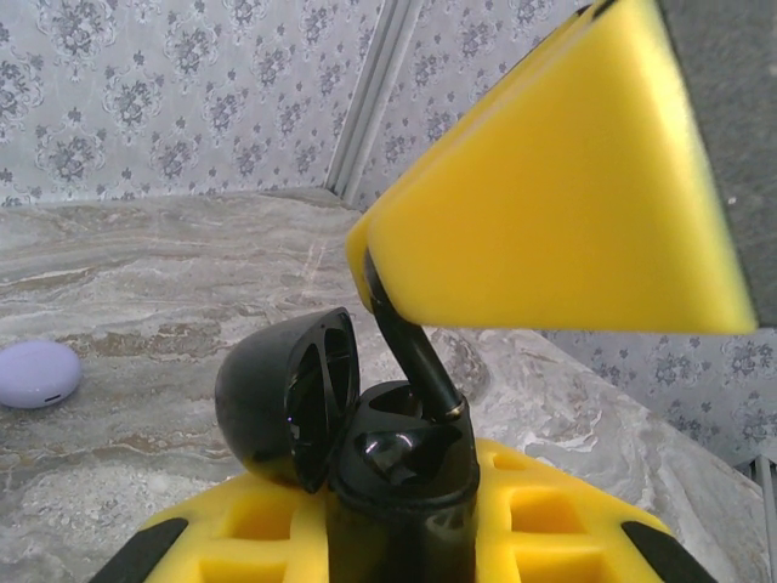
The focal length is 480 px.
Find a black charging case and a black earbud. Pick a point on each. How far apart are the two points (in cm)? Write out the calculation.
Black charging case: at (401, 480), depth: about 6.3 cm
Black earbud: at (419, 358), depth: about 7.6 cm
Difference in the image plane: about 1.5 cm
Depth difference = 7.6 - 6.3 = 1.3 cm
Straight-line distance = sqrt(difference in the image plane^2 + depth difference^2) = sqrt(1.5^2 + 1.3^2) = 2.0 cm
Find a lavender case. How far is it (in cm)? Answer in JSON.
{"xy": [37, 371], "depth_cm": 29.2}
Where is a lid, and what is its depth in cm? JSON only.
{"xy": [285, 389], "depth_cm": 5.7}
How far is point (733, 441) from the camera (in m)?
0.602
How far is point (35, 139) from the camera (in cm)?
46.0
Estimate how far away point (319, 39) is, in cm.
66.3
